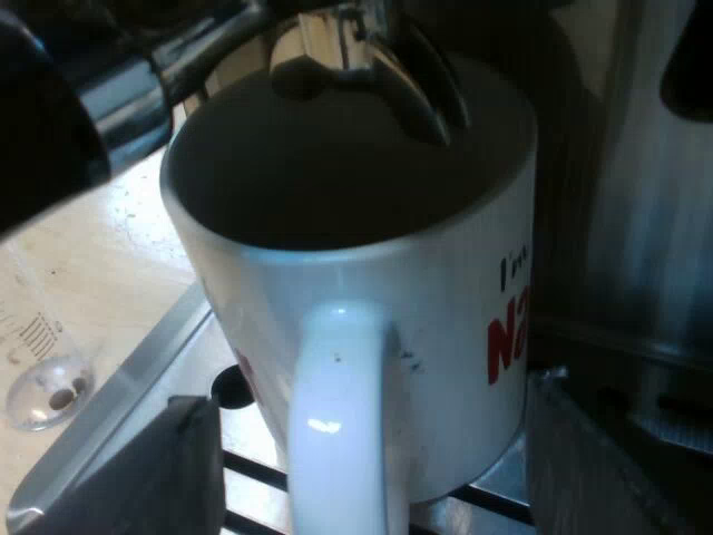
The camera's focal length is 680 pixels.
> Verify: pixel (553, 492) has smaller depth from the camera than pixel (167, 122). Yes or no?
No
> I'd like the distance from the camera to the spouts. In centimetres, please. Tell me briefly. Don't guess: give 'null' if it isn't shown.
Estimated at 12.5 centimeters.
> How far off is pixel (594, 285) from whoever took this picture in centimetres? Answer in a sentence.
The camera is 20.7 centimeters from pixel (594, 285).
